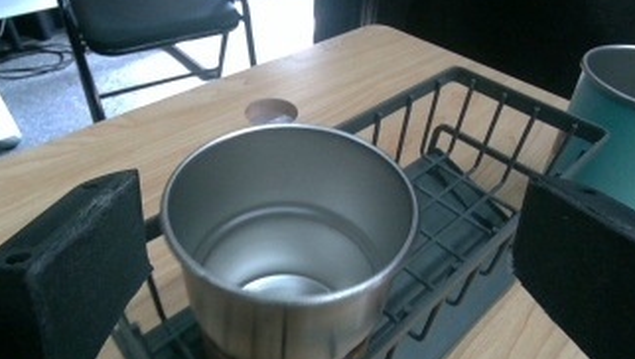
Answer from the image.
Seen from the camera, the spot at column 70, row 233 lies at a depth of 7 centimetres.
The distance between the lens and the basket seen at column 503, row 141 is 39 centimetres.
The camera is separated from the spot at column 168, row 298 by 25 centimetres.
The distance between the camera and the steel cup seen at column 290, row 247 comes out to 19 centimetres.
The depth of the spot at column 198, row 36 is 100 centimetres.
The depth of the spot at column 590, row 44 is 112 centimetres.
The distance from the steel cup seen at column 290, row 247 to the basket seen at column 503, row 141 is 27 centimetres.
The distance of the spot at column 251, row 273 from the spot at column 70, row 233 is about 13 centimetres.
